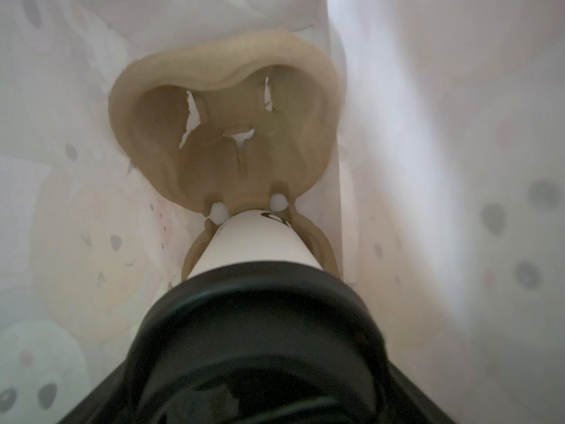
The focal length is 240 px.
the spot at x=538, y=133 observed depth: 19.1cm.
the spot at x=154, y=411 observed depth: 5.3cm.
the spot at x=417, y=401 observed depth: 6.8cm.
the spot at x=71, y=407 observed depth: 22.9cm.
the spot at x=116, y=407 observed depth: 6.2cm.
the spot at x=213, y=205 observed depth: 17.5cm.
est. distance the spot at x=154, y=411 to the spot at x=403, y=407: 6.8cm.
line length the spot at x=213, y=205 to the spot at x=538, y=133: 23.5cm.
